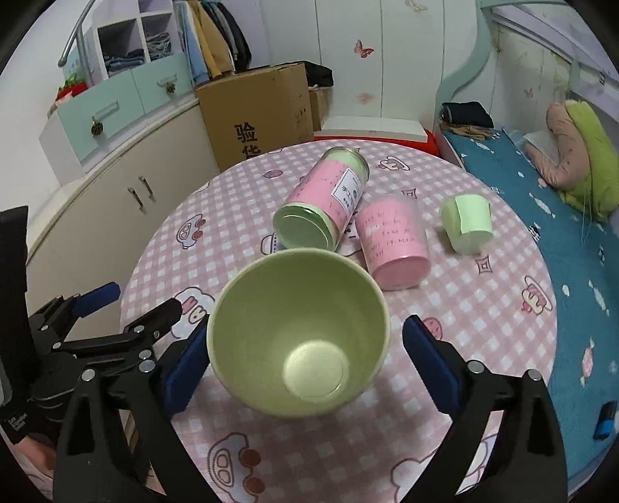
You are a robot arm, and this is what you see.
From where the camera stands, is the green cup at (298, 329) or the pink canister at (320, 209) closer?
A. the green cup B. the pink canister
A
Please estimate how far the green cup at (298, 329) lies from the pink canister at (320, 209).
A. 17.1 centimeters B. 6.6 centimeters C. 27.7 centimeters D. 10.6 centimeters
D
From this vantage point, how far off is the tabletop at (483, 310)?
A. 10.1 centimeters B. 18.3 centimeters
B
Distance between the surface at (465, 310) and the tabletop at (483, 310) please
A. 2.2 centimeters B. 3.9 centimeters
A
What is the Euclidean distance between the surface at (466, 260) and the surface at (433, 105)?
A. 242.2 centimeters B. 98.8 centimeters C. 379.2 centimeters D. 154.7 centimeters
D
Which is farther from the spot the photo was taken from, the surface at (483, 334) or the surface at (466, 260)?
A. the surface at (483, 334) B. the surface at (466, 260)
B
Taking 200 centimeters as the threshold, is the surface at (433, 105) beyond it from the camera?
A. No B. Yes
A
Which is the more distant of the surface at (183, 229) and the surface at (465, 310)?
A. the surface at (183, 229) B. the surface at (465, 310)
A
